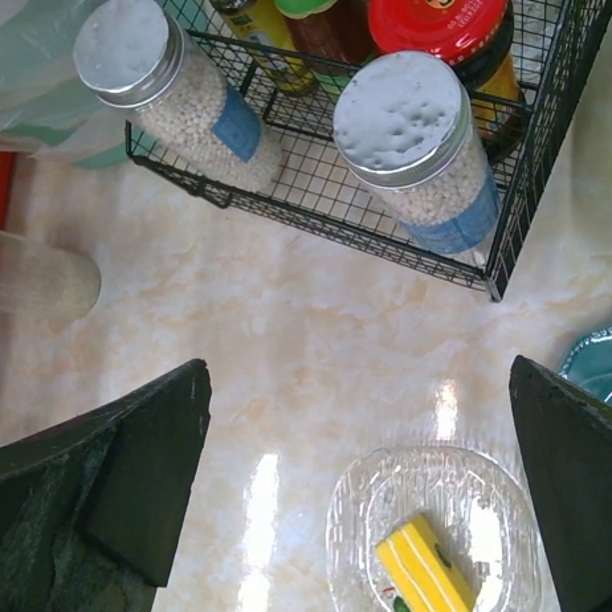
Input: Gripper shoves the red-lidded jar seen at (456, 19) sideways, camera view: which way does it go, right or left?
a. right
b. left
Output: a
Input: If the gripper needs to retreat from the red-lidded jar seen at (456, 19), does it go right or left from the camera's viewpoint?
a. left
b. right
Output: a
